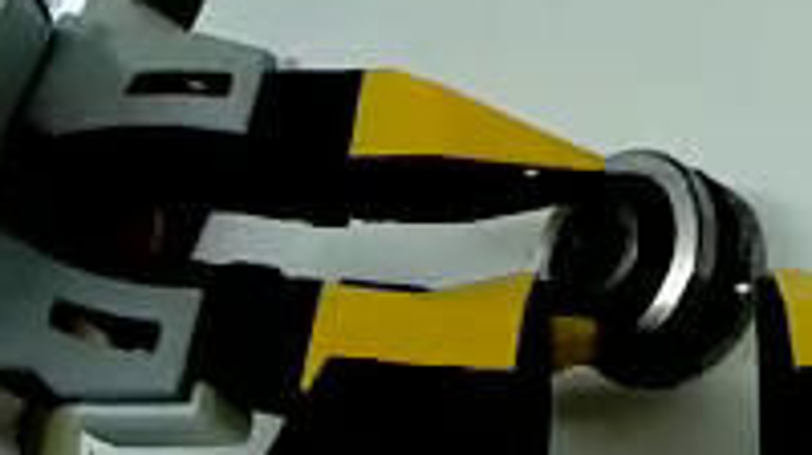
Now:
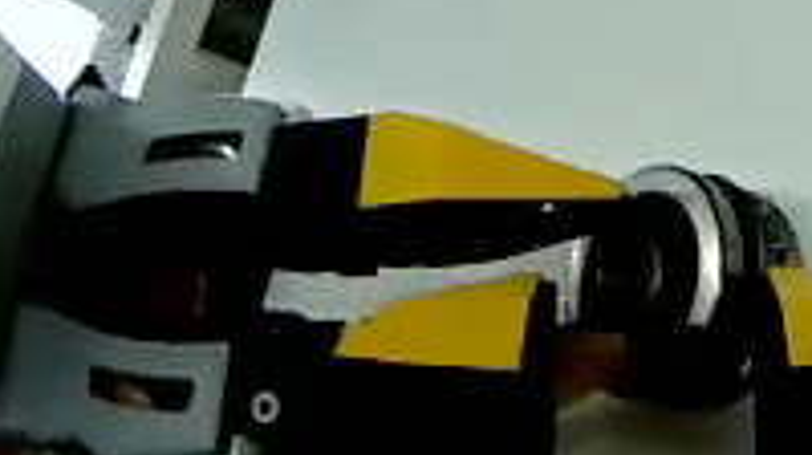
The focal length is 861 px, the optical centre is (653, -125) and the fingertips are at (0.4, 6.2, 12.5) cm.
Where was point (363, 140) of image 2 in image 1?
[357, 92]
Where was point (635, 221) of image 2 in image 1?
[612, 197]
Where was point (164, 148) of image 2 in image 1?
[148, 82]
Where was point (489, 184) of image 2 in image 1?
[478, 146]
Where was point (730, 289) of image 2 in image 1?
[704, 273]
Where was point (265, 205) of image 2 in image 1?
[251, 147]
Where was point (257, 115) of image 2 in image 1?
[248, 59]
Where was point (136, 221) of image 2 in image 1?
[112, 152]
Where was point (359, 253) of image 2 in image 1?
[334, 204]
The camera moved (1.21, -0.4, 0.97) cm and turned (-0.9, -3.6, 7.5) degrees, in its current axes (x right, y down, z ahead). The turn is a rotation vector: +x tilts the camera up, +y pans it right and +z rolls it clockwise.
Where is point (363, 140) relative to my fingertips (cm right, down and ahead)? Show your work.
Match in image 1: (357, 92)
Lens distortion: significant, but it mostly cancels in the depth
Corrected for the turn = (357, 92) rotated by (0.9, 3.6, -7.5) degrees = (446, 106)
Parallax in x = 446 - 363 = 83 px
Pixels from centre = 446 - 653 = -207 px
Depth = (focal length * move right - pixels from centre * move ahead) / parallax = (861 * 1.21 - (-207) * 0.97) / 83 = (1041.81 - (-200.79)) / 83 = 1242.6 / 83 = 15.0 cm
Right of the camera ~ -5.4 cm
Down from the camera ~ 4.9 cm
Offset = (right, down, depth) - fingertips = (-5.4, 4.9, 15.0) - (0.4, 6.2, 12.5) = (-5.8, -1.3, 2.5) cm
Between the fingers? no
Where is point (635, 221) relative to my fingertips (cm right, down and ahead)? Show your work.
Match in image 1: (612, 197)
Lens distortion: significant, but it mostly cancels in the depth
Corrected for the turn = (612, 197) rotated by (0.9, 3.6, -7.5) degrees = (707, 181)
Parallax in x = 707 - 635 = 72 px
Pixels from centre = 707 - 653 = 54 px
Depth = (focal length * move right - pixels from centre * move ahead) / parallax = (861 * 1.21 - 54 * 0.97) / 72 = (1041.81 - 52.38) / 72 = 989.43 / 72 = 13.7 cm
Right of the camera ~ -0.3 cm
Down from the camera ~ 5.8 cm
Offset = (right, down, depth) - fingertips = (-0.3, 5.8, 13.7) - (0.4, 6.2, 12.5) = (-0.7, -0.4, 1.2) cm
Between the fingers? maybe
